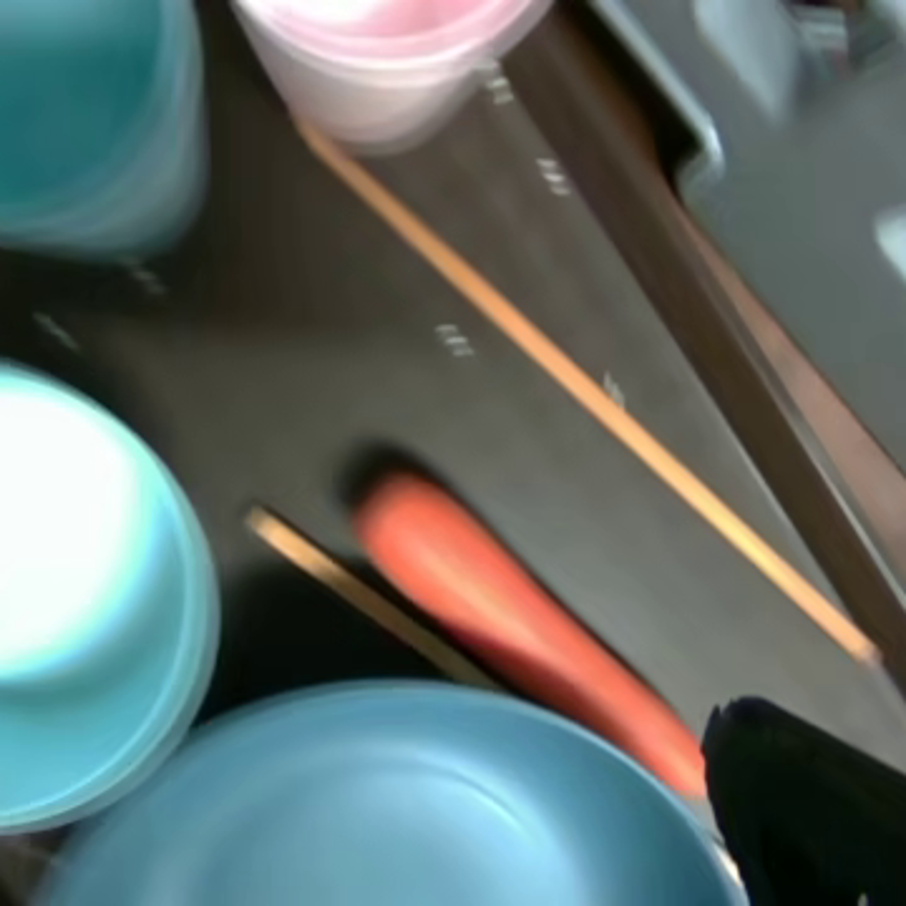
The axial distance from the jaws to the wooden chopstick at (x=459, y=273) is 177 mm.
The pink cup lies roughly 132 mm from the fingertips.
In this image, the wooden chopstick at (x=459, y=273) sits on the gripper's right.
